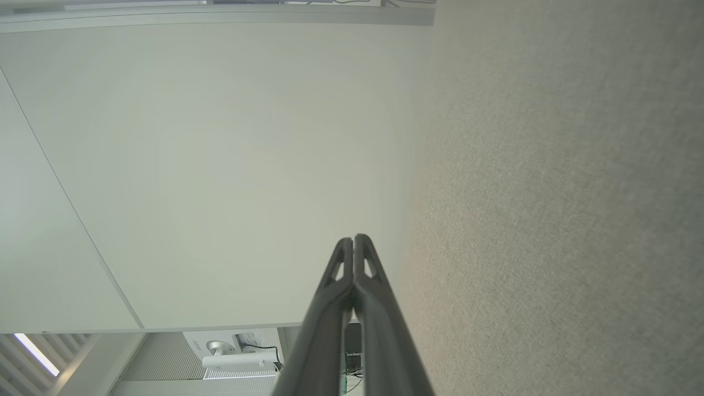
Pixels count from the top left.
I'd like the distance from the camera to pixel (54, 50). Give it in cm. around 51.4cm
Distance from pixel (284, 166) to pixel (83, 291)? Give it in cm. around 75.2cm
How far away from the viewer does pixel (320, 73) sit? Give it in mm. around 629mm
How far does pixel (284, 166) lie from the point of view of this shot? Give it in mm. around 717mm
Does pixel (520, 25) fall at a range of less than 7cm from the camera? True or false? false
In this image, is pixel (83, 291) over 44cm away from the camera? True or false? true
